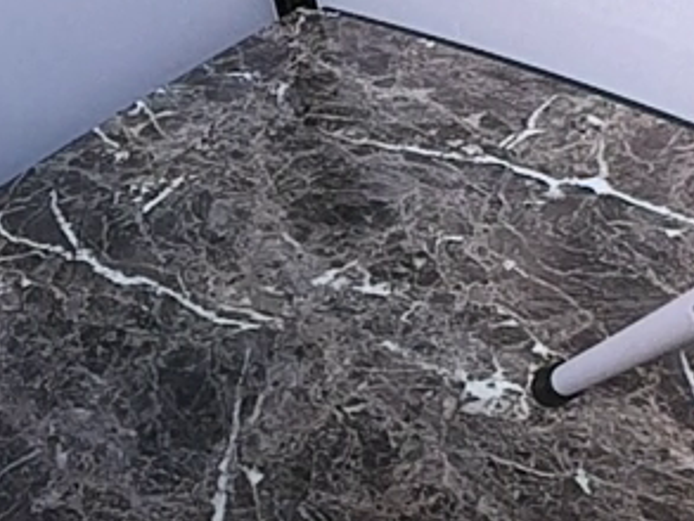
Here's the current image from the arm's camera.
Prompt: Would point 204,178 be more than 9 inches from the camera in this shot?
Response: Yes.

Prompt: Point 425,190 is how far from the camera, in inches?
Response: Approximately 17.0 inches.

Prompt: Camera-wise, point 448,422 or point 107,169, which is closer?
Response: Point 448,422.

